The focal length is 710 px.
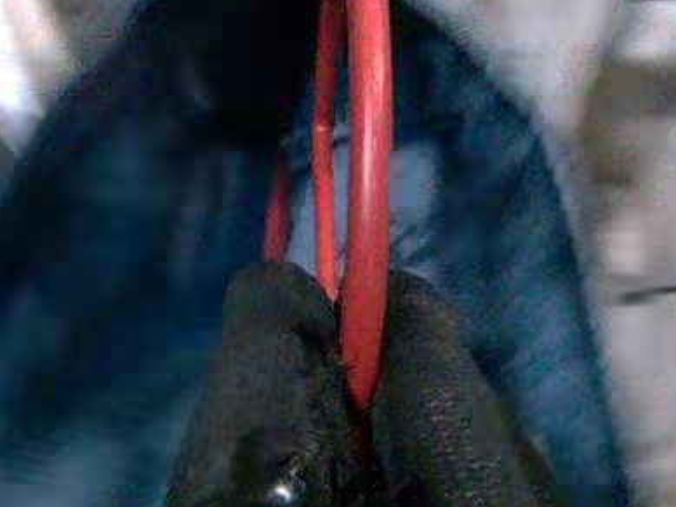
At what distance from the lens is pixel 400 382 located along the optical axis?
69 mm

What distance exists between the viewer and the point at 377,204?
0.072 metres

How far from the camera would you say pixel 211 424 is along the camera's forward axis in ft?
0.206

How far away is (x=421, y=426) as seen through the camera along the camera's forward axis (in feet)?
0.212

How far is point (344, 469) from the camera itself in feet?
0.204

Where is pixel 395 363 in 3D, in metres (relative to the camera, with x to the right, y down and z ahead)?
(0.006, 0.011, 0.071)

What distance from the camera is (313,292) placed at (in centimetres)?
7.9

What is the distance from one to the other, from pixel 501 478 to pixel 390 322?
2.1 centimetres

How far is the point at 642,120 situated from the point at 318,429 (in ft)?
1.067

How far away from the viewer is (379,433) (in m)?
0.068

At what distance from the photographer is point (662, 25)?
0.317 m

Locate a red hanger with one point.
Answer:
(365, 131)

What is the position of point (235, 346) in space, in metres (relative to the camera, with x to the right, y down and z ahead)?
(-0.010, 0.009, 0.070)
